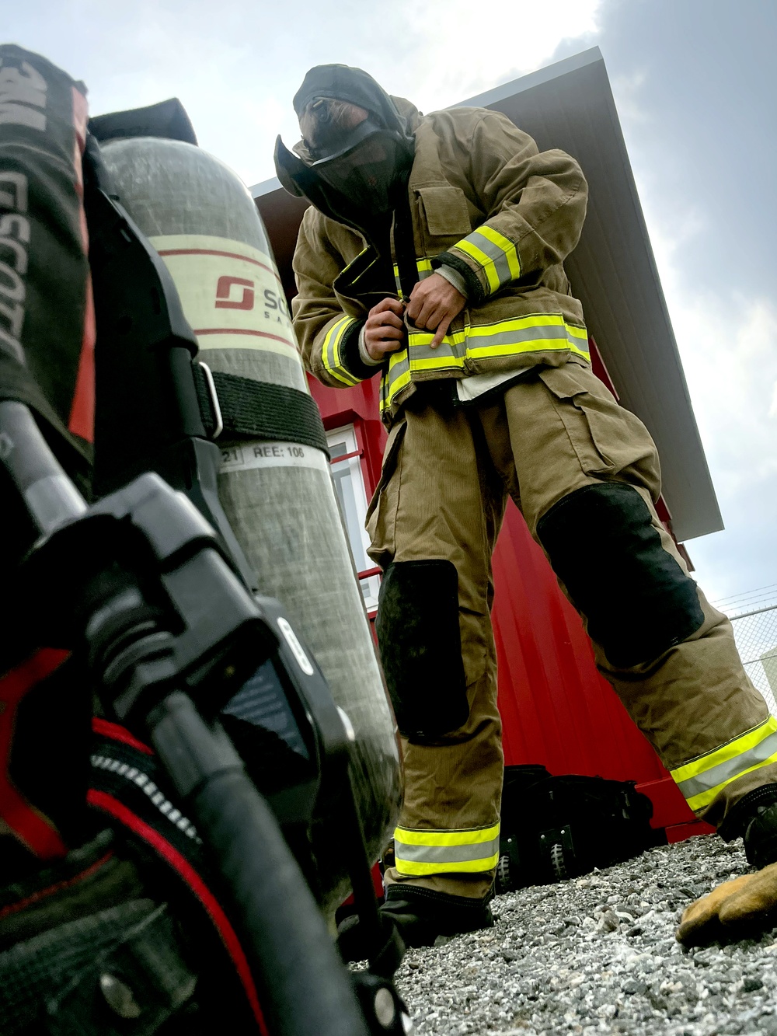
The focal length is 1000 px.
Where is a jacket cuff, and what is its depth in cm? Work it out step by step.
Position in the image: (489, 258)
Edge pixels: (468, 234), (511, 283)
Apparent size = √((511 − 468)² + (283 − 234)²) = 65 px
True size ≈ 13.9 cm
Depth = focal length × true size / apparent size = 1000 × 13.9 / 65 = 213.8 cm
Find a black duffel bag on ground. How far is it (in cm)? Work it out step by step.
Position in the image: (567, 826)
Edge pixels: (500, 836), (652, 814)
Apparent size = √((652 − 500)² + (836 − 814)²) = 154 px
True size ≈ 46.6 cm
Depth = focal length × true size / apparent size = 1000 × 46.6 / 154 = 302.6 cm
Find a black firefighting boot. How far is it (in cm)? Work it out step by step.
Position in the image: (421, 917)
Edge pixels: (338, 933), (489, 907)
Apparent size = √((489 − 338)² + (933 − 907)²) = 153 px
True size ≈ 30.9 cm
Depth = focal length × true size / apparent size = 1000 × 30.9 / 153 = 202.0 cm
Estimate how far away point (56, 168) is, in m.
1.242
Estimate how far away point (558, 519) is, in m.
1.948
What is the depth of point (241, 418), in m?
1.405
